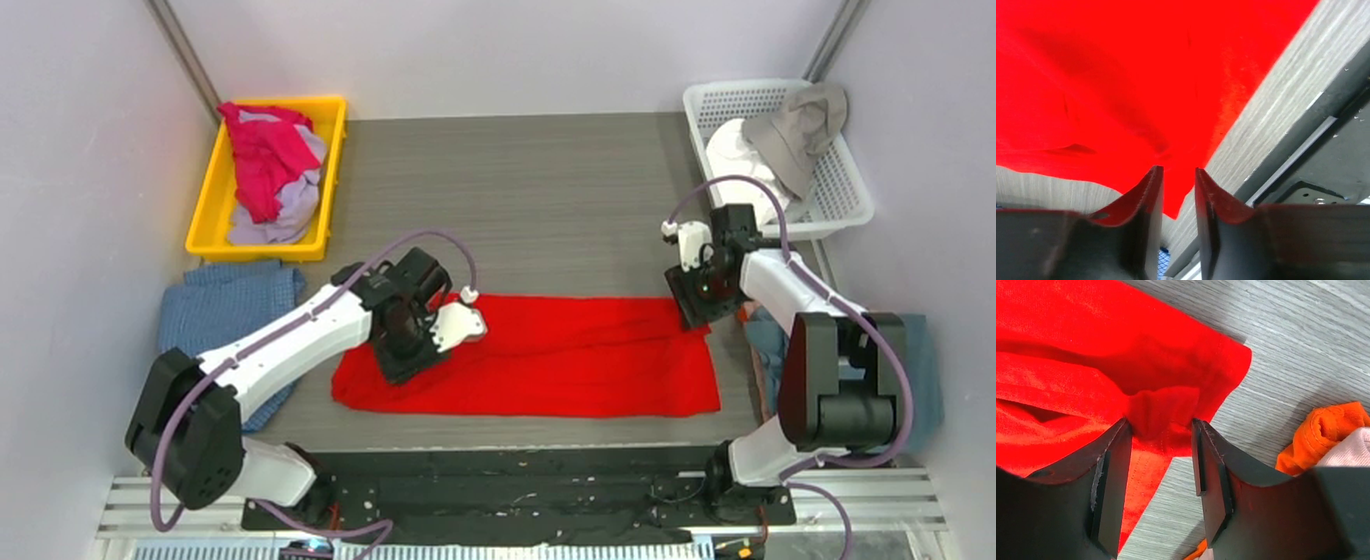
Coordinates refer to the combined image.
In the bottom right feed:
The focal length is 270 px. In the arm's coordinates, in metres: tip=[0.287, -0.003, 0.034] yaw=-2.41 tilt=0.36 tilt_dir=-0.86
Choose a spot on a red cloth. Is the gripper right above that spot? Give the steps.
Red cloth: at (1084, 344)
Going straight down, the gripper lands at: (1162, 420)
Offset right in the image ≈ -0.040 m
Offset up in the image ≈ 0.040 m
Image right, in the arm's axes = (cos(yaw), sin(yaw)) = (cos(-2.41), sin(-2.41)) = (-0.744, -0.668)
Image up, in the arm's axes = (-sin(yaw), cos(yaw)) = (0.668, -0.744)
Move = offset right · image right + offset up · image up = -0.040 · (-0.744, -0.668) + 0.040 · (0.668, -0.744) = (0.056, -0.003) m
Goal = tip + move = (0.287, -0.003) + (0.056, -0.003) = (0.343, -0.006) m
Length of the move = √(0.056² + (-0.003)²) = 0.056 m
Lined up (within 0.02 m)? 0.056 ≥ 0.02, so no
